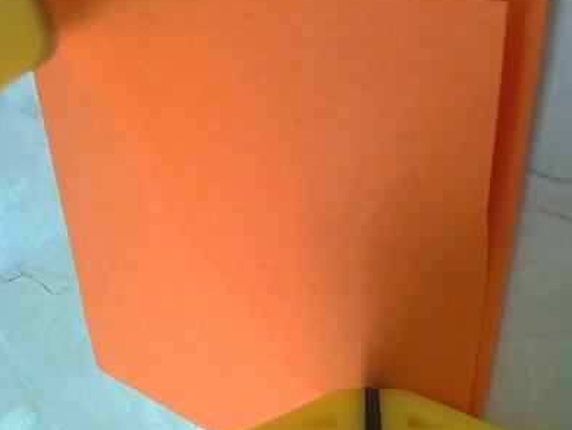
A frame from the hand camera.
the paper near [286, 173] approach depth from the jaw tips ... 0.8 cm.
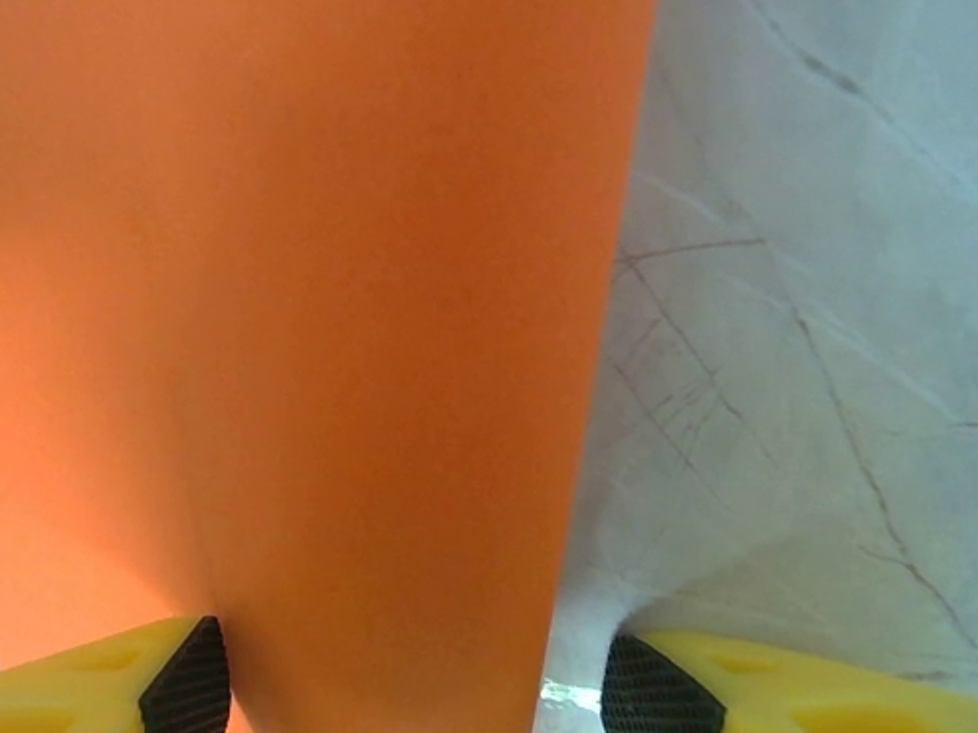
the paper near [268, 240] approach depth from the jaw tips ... 0.9 cm.
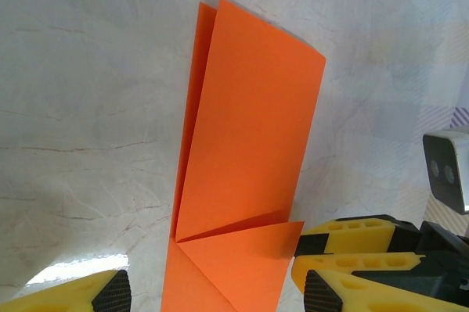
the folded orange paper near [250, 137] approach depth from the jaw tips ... 7.8 cm.
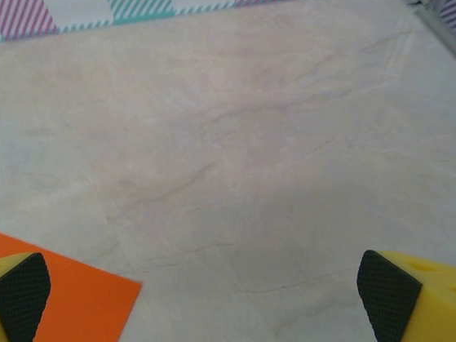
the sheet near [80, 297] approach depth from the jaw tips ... 7.8 cm.
